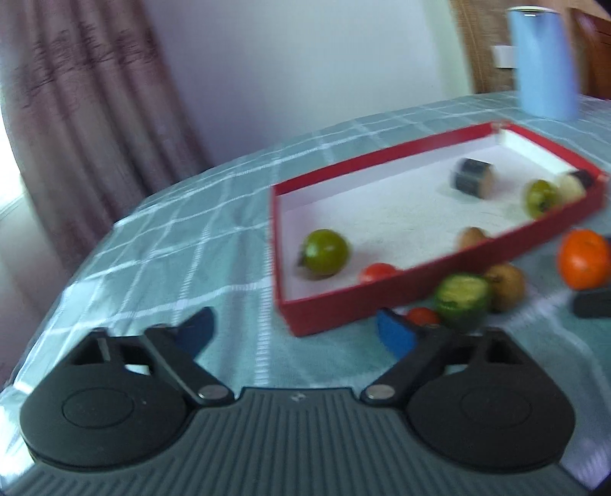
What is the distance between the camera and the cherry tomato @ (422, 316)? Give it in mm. Around 134mm.
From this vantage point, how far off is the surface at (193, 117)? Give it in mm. Roughly 1206mm.
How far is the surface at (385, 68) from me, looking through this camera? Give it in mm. Somewhere near 931mm.
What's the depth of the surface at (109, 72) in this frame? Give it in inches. Close to 28.4in.
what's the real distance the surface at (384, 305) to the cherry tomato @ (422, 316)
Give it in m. Close to 0.032m.
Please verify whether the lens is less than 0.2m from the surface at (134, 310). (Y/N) N
